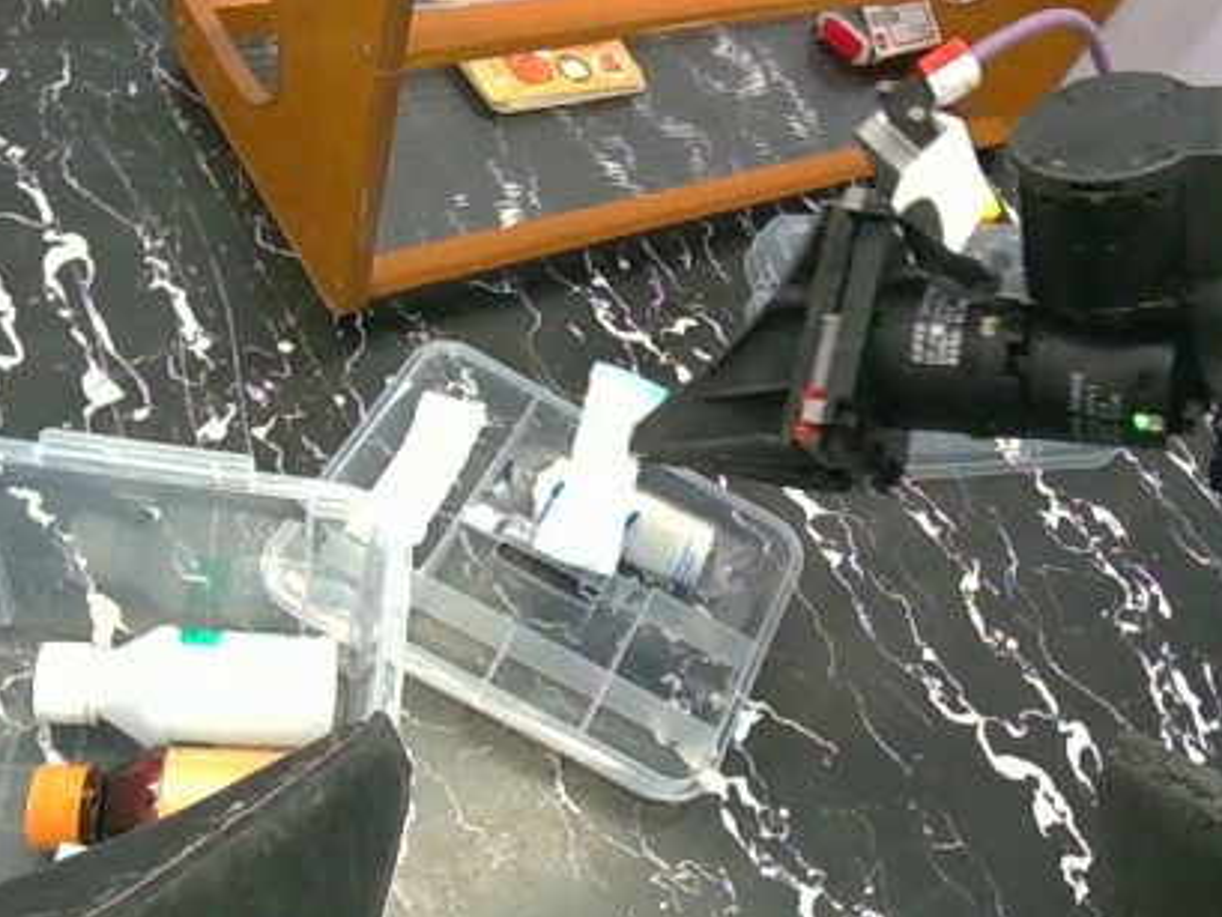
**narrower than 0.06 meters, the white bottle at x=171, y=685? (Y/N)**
Y

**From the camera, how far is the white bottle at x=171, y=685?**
roughly 41.0 centimeters

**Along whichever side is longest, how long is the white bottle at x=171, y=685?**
roughly 10.0 centimeters

